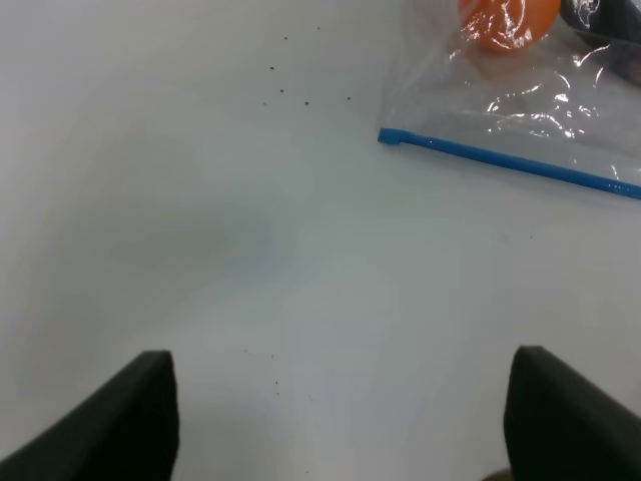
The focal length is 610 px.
Measured from the camera, the closer of pixel 284,288 and pixel 437,77 is pixel 284,288.
By my estimate, pixel 589,176 is 0.454 m from the camera.
The segment joining pixel 310,317 and pixel 437,77 has a length of 0.215 m.
